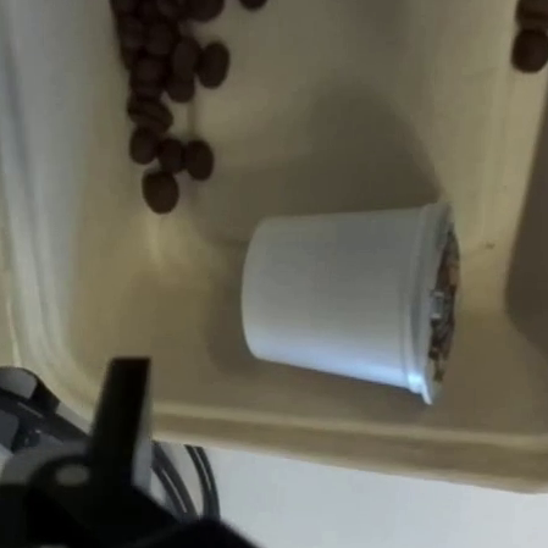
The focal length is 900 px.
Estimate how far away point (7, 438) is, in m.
0.254
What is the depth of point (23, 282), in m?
0.224
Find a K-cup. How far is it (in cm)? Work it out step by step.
Position in the image: (332, 295)
Edge pixels: (243, 284), (454, 305)
Size in the image = √((454 − 243)² + (305 − 284)²) = 212 px
Physical size ≈ 5.0 cm
Depth = focal length × physical size ÷ size in the image = 900 × 5.0 ÷ 212 = 21.2 cm
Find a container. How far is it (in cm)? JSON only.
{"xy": [382, 457], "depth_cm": 22.1}
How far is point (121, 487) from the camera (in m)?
0.115
